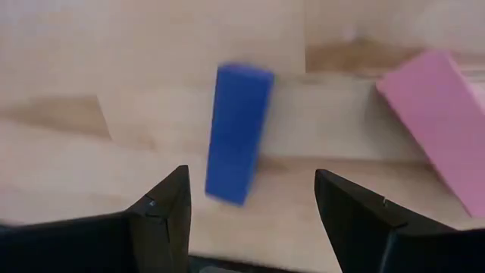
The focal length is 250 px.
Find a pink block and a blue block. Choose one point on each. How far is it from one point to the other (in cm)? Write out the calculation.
Pink block: pixel (425, 89), depth ≈ 9.1 cm
Blue block: pixel (245, 82), depth ≈ 10.9 cm
Difference in the image plane ≈ 6.8 cm
Depth difference = 10.9 - 9.1 = 1.8 cm
Straight-line distance = sqrt(difference in the image plane^2 + depth difference^2) = sqrt(6.8^2 + 1.8^2) = 7.0 cm
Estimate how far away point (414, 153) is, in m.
0.116
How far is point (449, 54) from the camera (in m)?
0.096
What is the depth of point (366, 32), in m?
0.100
